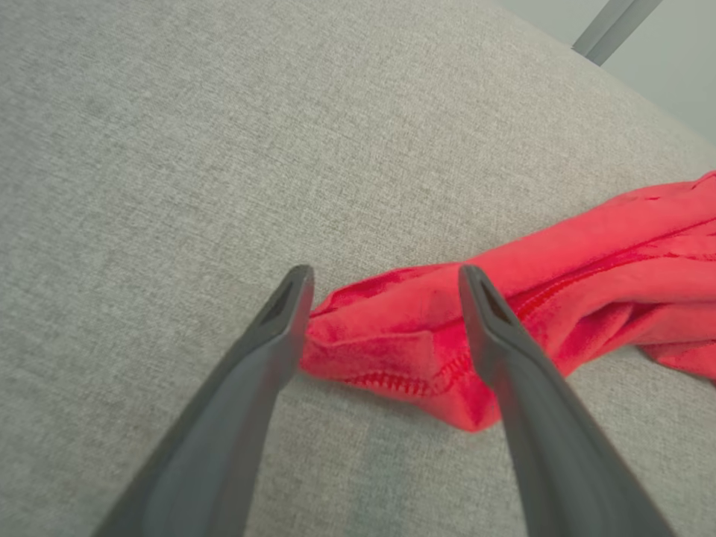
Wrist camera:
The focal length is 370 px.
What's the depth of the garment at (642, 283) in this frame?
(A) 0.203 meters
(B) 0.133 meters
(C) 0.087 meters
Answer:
(B) 0.133 meters
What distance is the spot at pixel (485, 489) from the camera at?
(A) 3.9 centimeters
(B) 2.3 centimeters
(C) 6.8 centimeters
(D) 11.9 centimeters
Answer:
(D) 11.9 centimeters
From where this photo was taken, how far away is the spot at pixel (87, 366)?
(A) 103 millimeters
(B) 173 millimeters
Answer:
(A) 103 millimeters
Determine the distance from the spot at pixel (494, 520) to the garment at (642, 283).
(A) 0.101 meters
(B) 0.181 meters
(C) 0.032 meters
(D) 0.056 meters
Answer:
(A) 0.101 meters
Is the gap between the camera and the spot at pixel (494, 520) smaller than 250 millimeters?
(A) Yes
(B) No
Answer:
(A) Yes
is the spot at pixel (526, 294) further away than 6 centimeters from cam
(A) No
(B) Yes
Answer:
(B) Yes
